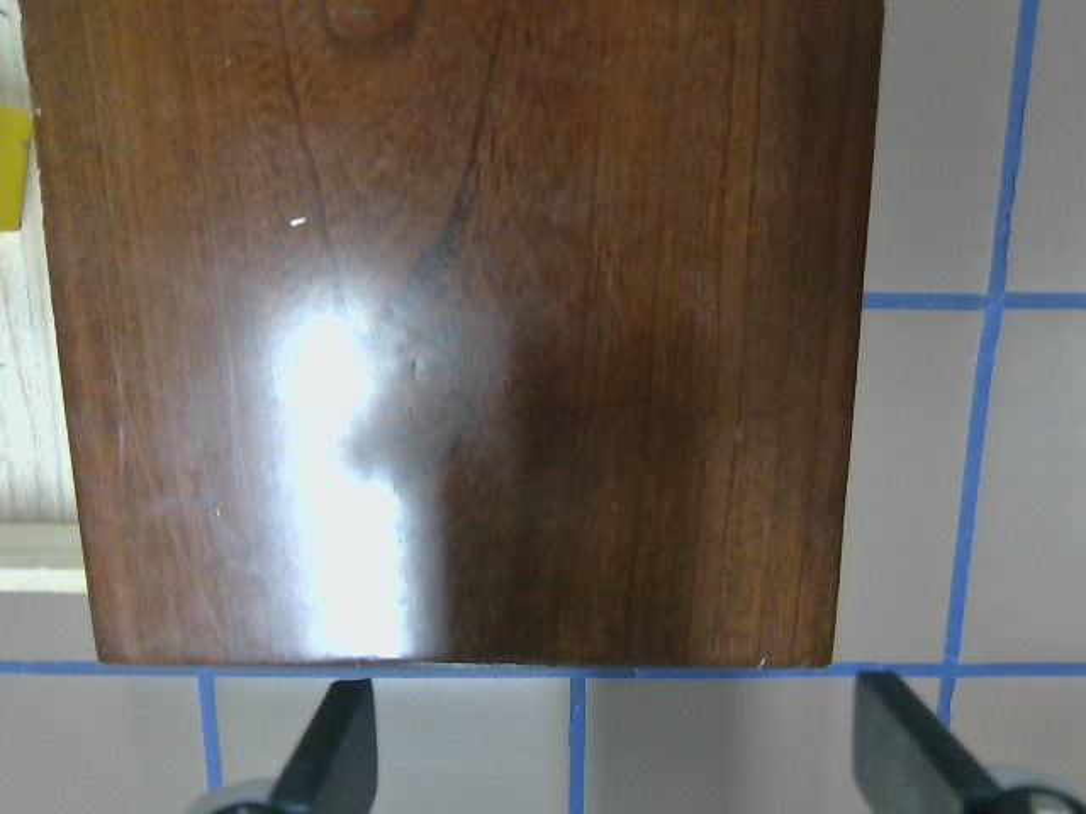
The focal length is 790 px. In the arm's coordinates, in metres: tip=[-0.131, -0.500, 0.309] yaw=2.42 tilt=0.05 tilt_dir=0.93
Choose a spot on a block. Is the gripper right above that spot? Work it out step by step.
Block: at (12, 163)
Going straight down, the gripper lands at: (584, 527)
Offset right in the image ~ -0.228 m
Offset up in the image ~ 0.136 m
Image right, in the arm's axes = (cos(yaw), sin(yaw)) = (cos(2.42), sin(2.42)) = (-0.751, 0.661)
Image up, in the arm's axes = (-sin(yaw), cos(yaw)) = (-0.661, -0.751)
Move = offset right * image right + offset up * image up = -0.228 * (-0.751, 0.661) + 0.136 * (-0.661, -0.751) = (0.081, -0.253) m
New position = tip + move = (-0.131, -0.500) + (0.081, -0.253) = (-0.050, -0.753) m
Length of the move = sqrt(0.081**2 + (-0.253)**2) = 0.266 m
Lined up (within 0.02 m)? 0.266 >= 0.02, so no
